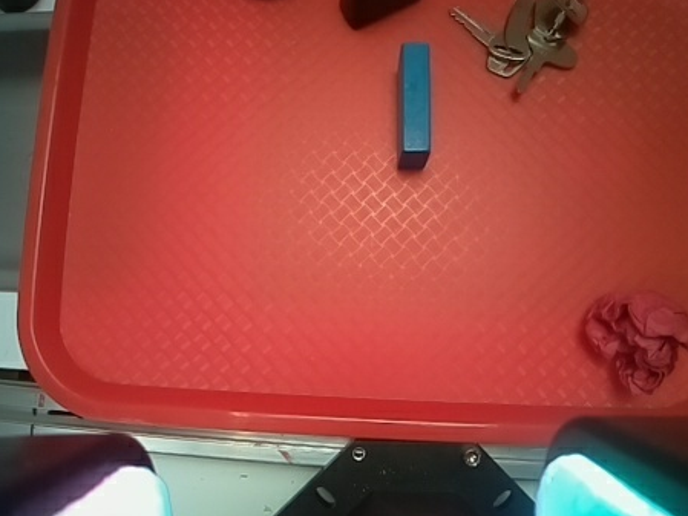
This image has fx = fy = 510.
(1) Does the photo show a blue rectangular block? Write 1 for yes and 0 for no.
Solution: 1
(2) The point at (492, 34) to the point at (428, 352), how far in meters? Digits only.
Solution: 0.188
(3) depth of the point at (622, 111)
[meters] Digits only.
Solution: 0.291
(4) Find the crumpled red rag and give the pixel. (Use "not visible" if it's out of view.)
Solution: (642, 339)
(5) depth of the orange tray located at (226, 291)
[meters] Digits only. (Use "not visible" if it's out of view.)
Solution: 0.279
